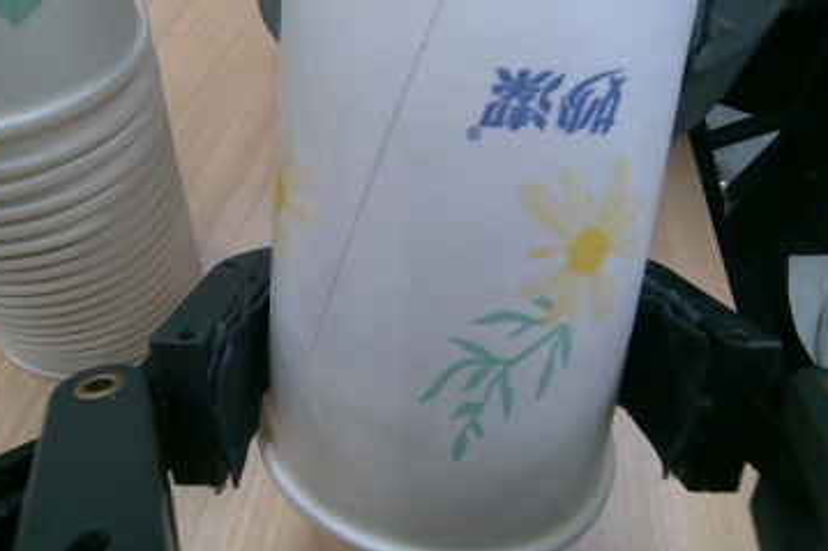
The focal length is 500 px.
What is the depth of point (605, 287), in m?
0.068
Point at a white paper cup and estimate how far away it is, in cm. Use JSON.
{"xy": [476, 114], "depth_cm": 5.7}
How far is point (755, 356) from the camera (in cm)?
6.6
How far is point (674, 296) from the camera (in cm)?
7.9
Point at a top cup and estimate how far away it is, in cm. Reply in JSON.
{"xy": [3, 63], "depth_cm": 8.6}
